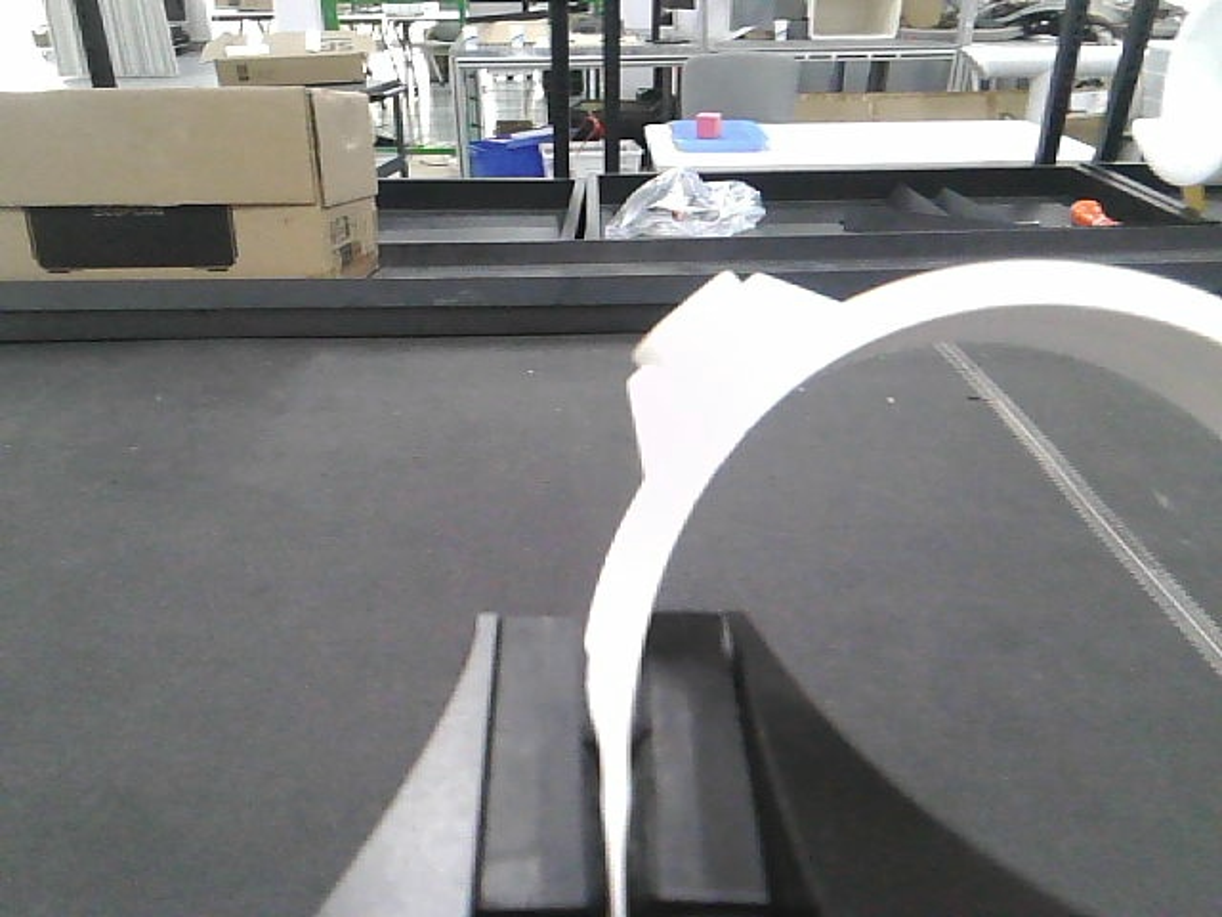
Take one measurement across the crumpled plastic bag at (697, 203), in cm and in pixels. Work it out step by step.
Physical span ≈ 27.8 cm
Edges: (620, 205), (762, 202)
Span in the image = √((762 - 620)² + (205 - 202)²) = 142 px
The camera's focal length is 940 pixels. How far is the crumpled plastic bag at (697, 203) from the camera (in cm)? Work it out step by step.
Distance from the camera = focal length · physical span / span in the image = 940 · 27.8 / 142 = 184.0 cm
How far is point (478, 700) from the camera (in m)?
0.09
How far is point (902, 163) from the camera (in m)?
2.09
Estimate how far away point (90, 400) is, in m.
1.01
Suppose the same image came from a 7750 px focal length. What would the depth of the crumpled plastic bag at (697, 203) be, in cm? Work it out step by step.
Distance from the camera = focal length · physical span / span in the image = 7750 · 27.8 / 142 = 1517.3 cm
